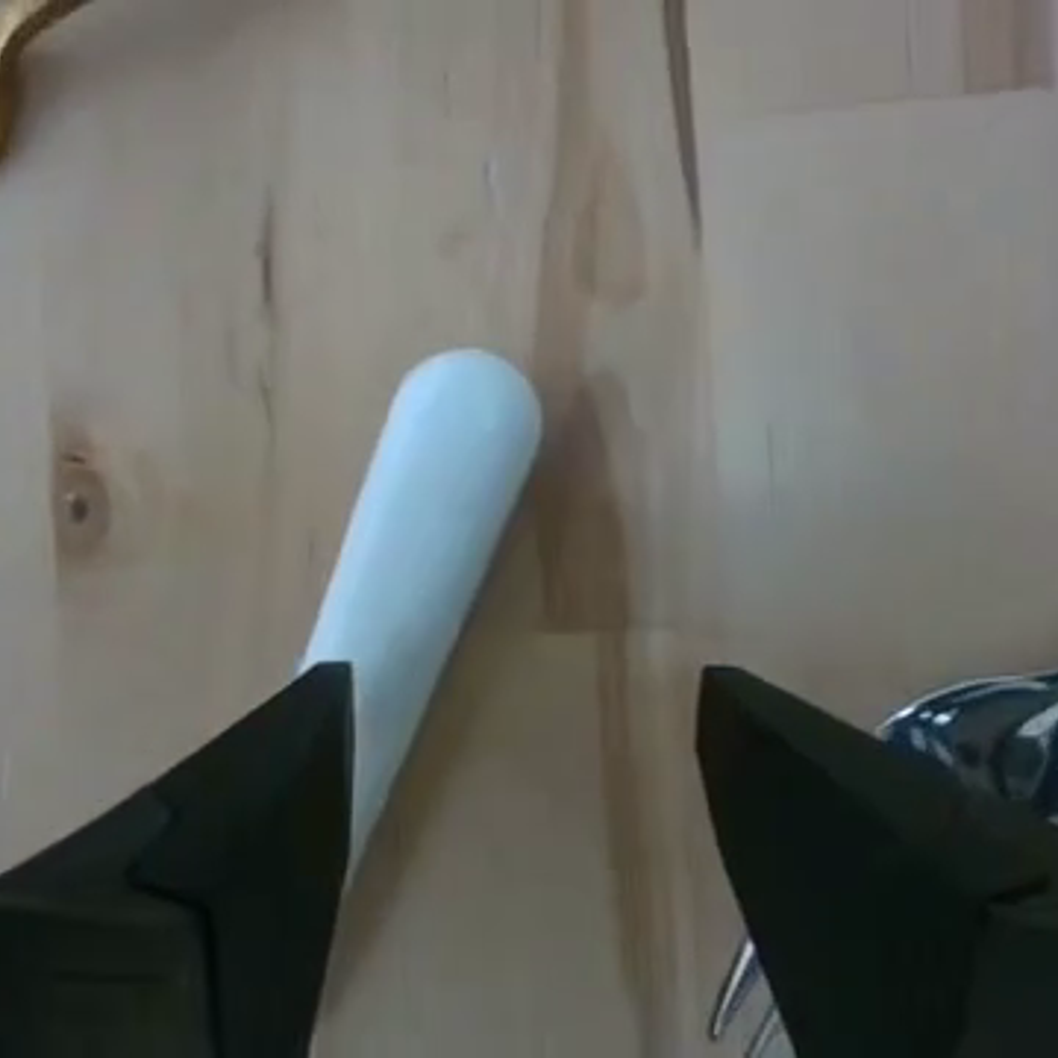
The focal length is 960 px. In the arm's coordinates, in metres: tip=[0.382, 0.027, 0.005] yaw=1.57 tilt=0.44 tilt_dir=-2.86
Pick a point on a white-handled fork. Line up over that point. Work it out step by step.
White-handled fork: at (421, 545)
Where the gripper would land: (535, 694)
Gap right in the picture ≈ -0.013 m
Gap up in the picture ≈ 0.018 m
Picture right, in the arm's axes = (cos(yaw), sin(yaw)) = (cos(1.57), sin(1.57)) = (0.001, 1.000)
Picture up, in the arm's axes = (-sin(yaw), cos(yaw)) = (-1.000, 0.001)
Move = gap right × picture right + gap up × picture up = -0.013 × (0.001, 1.000) + 0.018 × (-1.000, 0.001) = (-0.018, -0.013) m
New position = tip + move = (0.382, 0.027) + (-0.018, -0.013) = (0.364, 0.014) m
Distance to move = √((-0.018)² + (-0.013)²) = 0.022 m
Lined up already (within 0.02 m)? 0.022 ≥ 0.02, so no
